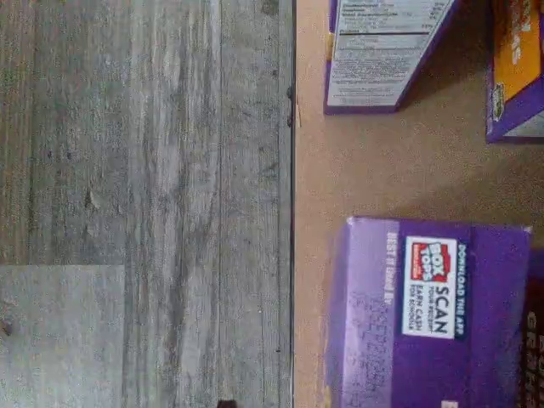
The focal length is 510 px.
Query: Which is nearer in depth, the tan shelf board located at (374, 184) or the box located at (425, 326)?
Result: The box
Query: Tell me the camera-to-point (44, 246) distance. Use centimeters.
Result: 41.5cm
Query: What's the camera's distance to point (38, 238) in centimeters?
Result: 41.6cm
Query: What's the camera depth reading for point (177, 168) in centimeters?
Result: 41.4cm
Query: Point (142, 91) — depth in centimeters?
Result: 42.0cm
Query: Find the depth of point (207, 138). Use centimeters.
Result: 41.5cm
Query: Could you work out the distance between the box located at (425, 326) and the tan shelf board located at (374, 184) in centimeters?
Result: 21.3cm
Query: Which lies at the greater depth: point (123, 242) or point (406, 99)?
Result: Point (123, 242)
